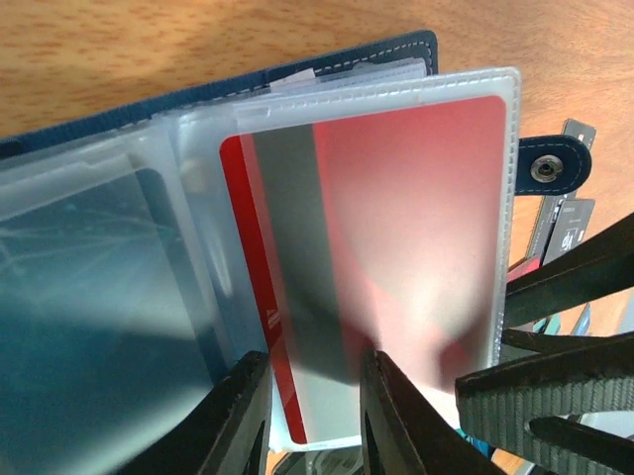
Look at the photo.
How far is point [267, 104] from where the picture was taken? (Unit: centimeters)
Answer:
~7.1 centimeters
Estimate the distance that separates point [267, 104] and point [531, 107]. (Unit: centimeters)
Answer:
~14.9 centimeters
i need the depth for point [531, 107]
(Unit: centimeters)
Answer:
~17.1 centimeters
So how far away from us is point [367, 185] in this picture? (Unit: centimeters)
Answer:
~7.9 centimeters
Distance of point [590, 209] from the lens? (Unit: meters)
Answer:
~0.284 meters
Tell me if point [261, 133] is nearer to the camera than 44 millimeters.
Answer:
no
